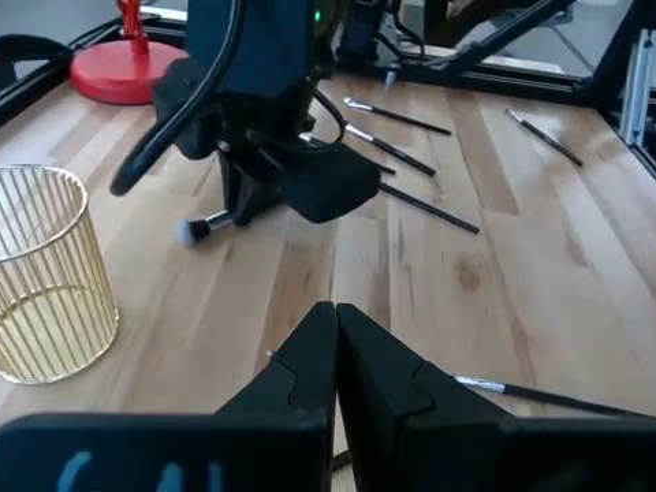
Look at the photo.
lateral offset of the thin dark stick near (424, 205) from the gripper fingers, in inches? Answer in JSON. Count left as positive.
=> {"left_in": -4.2}
